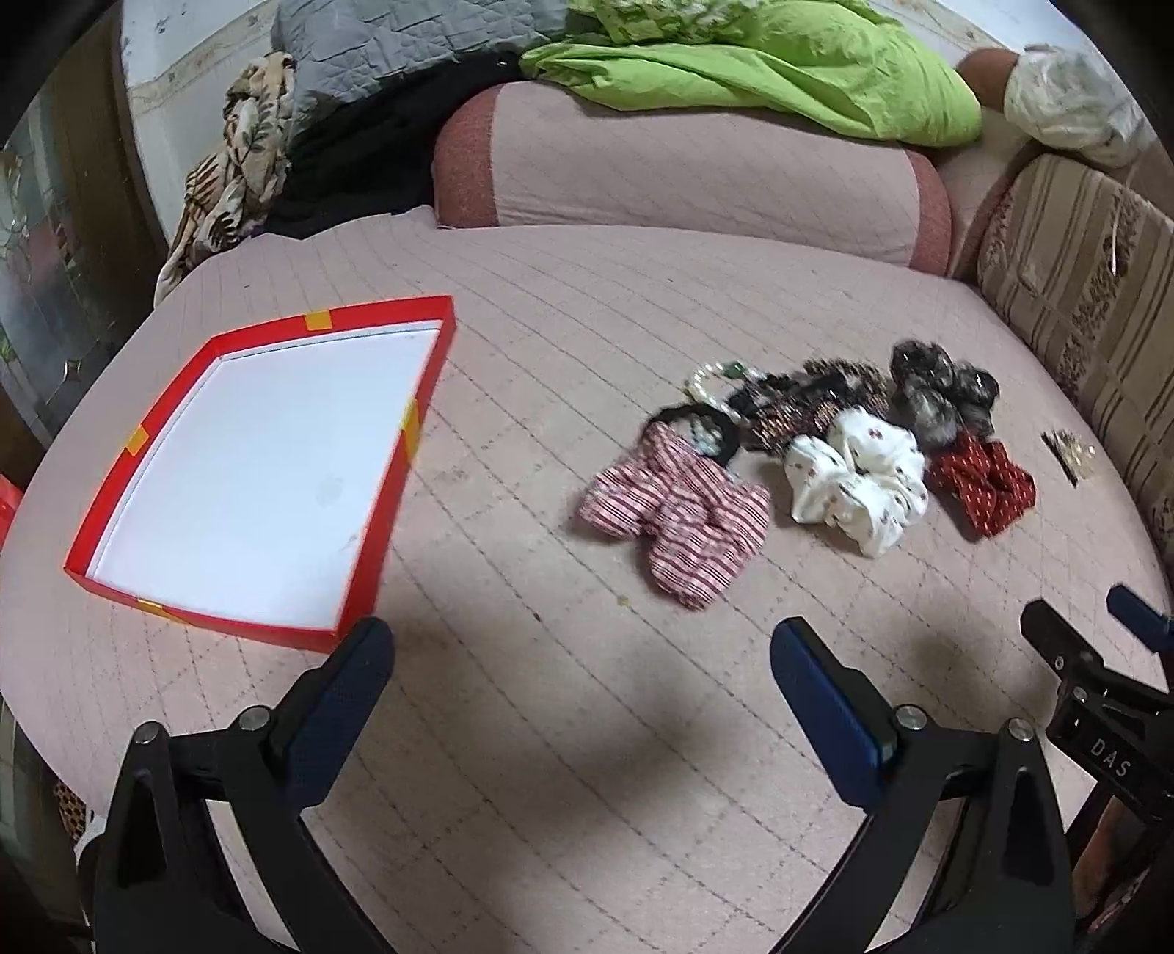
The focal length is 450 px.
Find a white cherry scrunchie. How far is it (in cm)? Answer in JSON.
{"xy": [855, 481], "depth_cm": 18.4}
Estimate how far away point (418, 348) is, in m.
0.31
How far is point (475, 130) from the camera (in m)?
0.45
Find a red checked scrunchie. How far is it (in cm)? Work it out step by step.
Location: (679, 518)
Edges: (615, 463), (744, 565)
Span in pixels = √((744 - 615)² + (565 - 463)²) = 164 px
Physical span ≈ 7.3 cm
Depth = focal length × physical span / span in pixels = 450 × 7.3 / 164 = 20.0 cm
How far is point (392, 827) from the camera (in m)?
0.13
